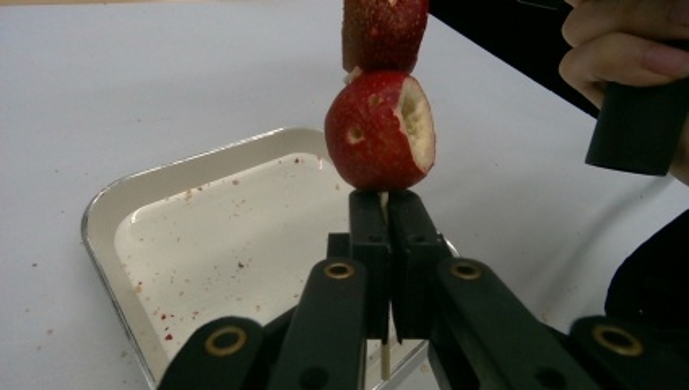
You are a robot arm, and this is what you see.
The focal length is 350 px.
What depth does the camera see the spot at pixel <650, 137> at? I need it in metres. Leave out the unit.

0.113

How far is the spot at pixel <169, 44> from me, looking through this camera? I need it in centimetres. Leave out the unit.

30.2

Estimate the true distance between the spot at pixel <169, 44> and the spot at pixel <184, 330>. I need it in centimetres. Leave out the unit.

25.5

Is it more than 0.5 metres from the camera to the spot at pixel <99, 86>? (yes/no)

No

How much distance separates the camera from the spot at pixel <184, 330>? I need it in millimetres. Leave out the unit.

150

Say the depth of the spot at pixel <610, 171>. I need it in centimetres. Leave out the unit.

32.6

